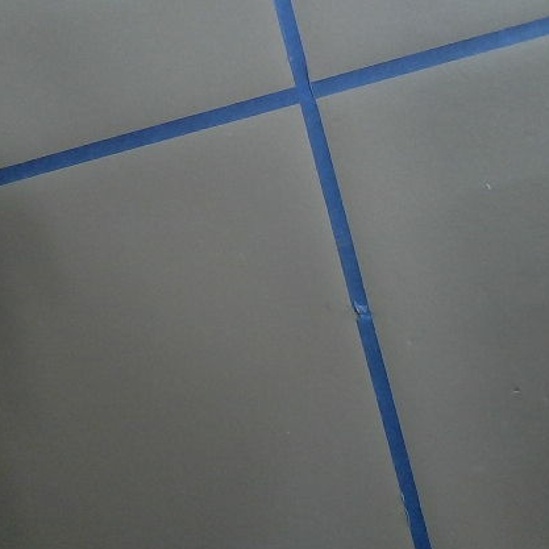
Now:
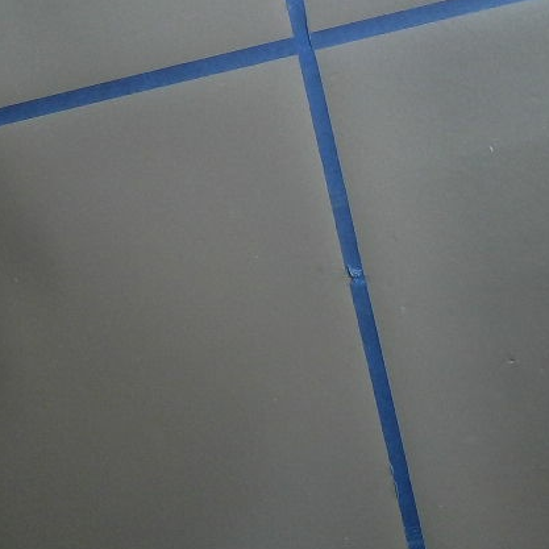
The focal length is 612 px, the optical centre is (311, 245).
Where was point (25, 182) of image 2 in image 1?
[47, 231]
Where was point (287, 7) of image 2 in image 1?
[289, 58]
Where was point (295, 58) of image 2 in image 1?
[297, 107]
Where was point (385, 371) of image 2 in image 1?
[393, 404]
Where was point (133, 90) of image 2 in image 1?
[146, 141]
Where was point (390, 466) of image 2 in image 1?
[401, 495]
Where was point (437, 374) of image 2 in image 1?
[444, 405]
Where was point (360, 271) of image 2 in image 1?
[366, 308]
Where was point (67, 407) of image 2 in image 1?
[91, 443]
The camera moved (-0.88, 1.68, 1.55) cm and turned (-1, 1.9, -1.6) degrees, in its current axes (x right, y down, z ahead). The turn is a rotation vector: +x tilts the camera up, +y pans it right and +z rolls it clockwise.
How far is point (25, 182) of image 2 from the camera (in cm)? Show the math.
In image 1: (47, 231)
Lens distortion: small
Without the rotation = (47, 231) rotated by (1, -1.9, 1.6) degrees = (23, 212)
Disparity in y = 212 - 182 = 30 px
Pixels from centre = 212 - 245 = -33 px
Depth = (focal length * move down - pixels from centre * move ahead) / disparity = (612 * 1.68 - (-33) * 1.55) / 30 = (1028.16 - (-51.15)) / 30 = 1079.31 / 30 = 36.0 cm
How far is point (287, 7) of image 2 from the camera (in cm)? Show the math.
In image 1: (289, 58)
Lens distortion: small
Without the rotation = (289, 58) rotated by (1, -1.9, 1.6) degrees = (274, 45)
Disparity in y = 45 - 7 = 38 px
Pixels from centre = 45 - 245 = -200 px
Depth = (focal length * move down - pixels from centre * move ahead) / disparity = (612 * 1.68 - (-200) * 1.55) / 38 = (1028.16 - (-310)) / 38 = 1338.16 / 38 = 35.2 cm
